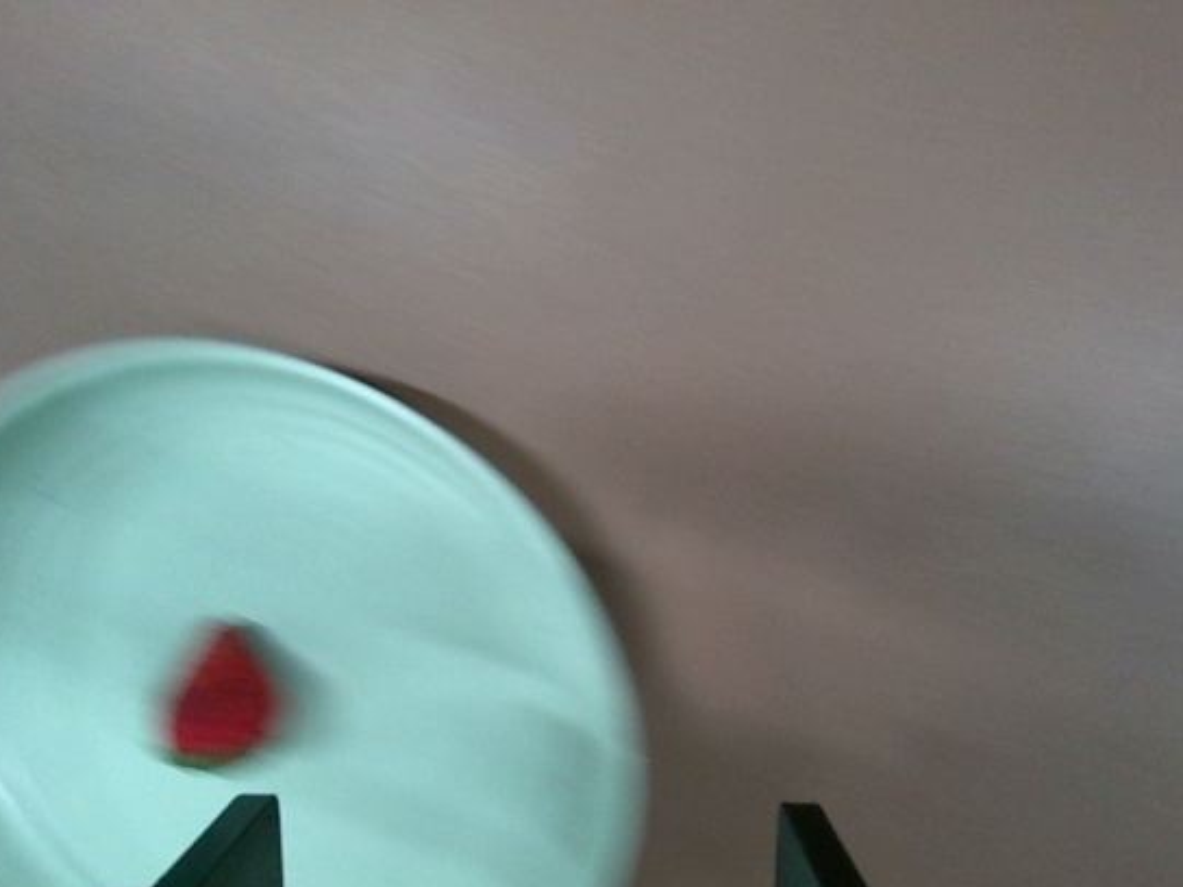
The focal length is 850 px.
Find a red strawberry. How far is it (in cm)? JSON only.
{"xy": [225, 707], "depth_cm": 22.0}
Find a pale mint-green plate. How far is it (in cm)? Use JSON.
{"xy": [138, 490], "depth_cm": 21.1}
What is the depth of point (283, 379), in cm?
19.2
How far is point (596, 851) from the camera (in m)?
0.206
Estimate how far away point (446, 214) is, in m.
0.195
